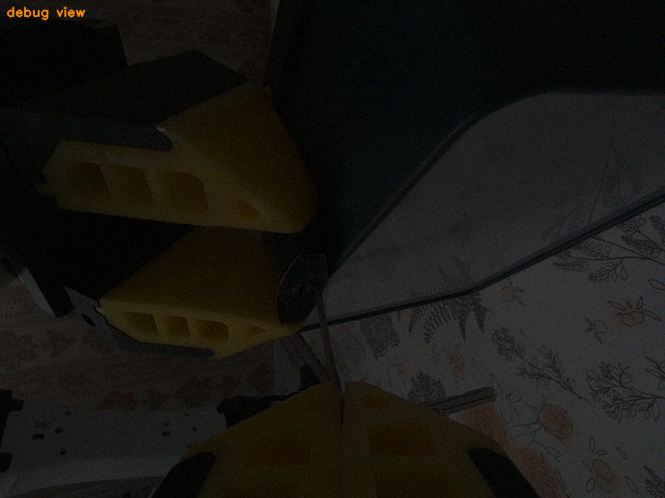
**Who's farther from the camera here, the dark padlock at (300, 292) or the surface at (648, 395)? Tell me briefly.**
Farther: the surface at (648, 395)

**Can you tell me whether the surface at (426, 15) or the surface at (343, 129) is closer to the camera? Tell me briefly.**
the surface at (426, 15)

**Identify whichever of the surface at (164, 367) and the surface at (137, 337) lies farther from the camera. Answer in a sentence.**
The surface at (164, 367) is deeper.

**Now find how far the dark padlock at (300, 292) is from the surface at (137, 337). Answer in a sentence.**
I'd say 2.5 inches.

